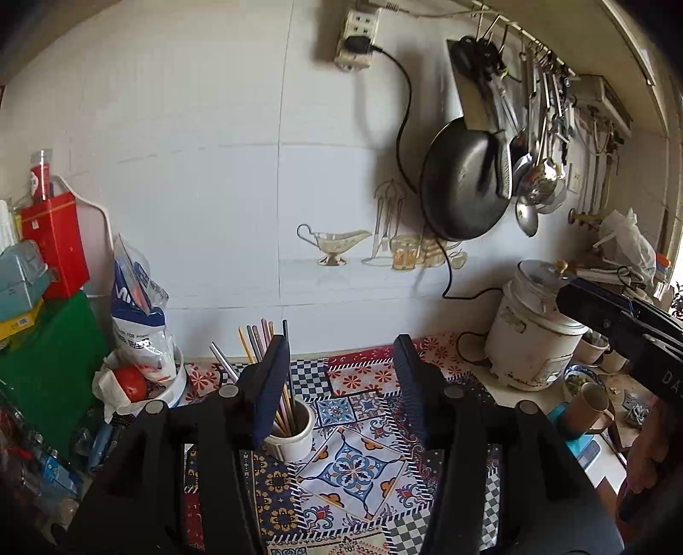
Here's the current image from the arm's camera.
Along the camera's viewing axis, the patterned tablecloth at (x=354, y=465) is 358 millimeters out.
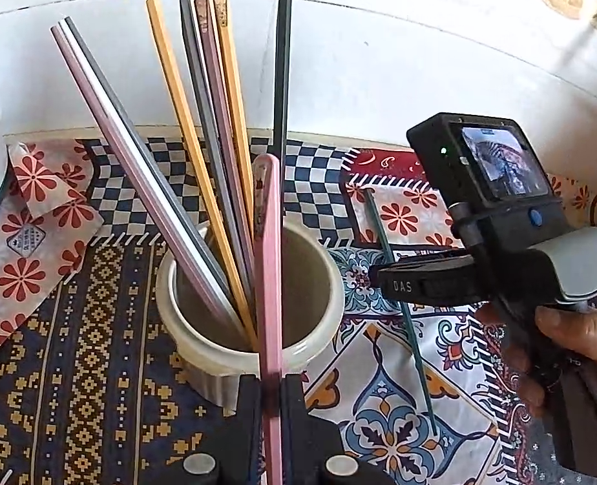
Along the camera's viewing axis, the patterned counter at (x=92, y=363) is 233 millimeters out.
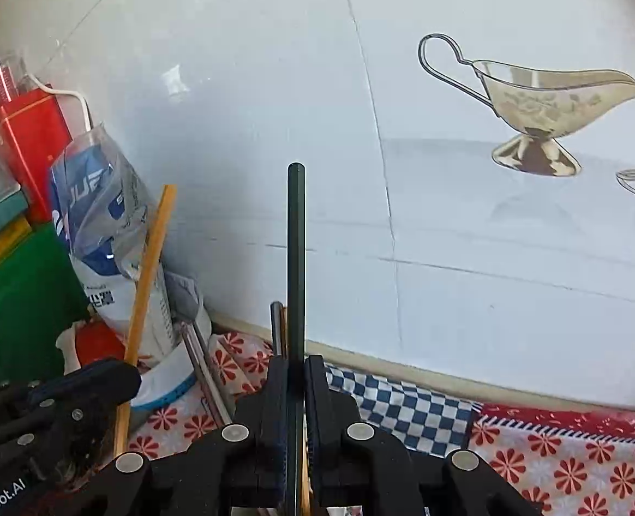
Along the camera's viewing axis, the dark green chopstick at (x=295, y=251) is 121 millimeters out.
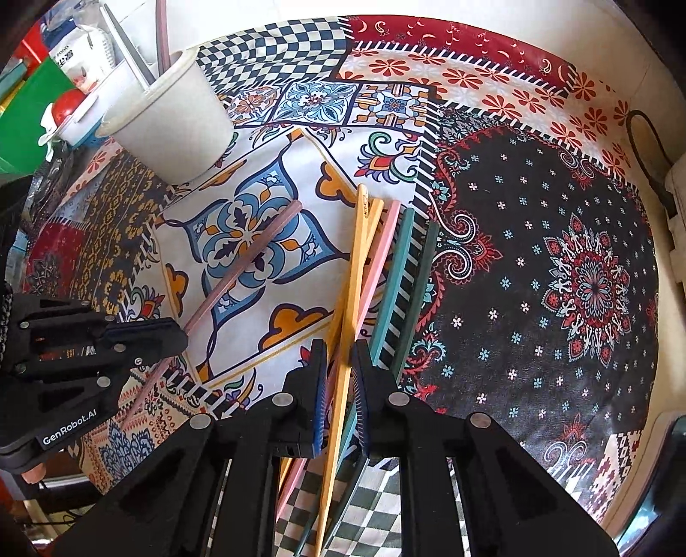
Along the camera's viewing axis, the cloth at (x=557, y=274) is 123 millimeters out.
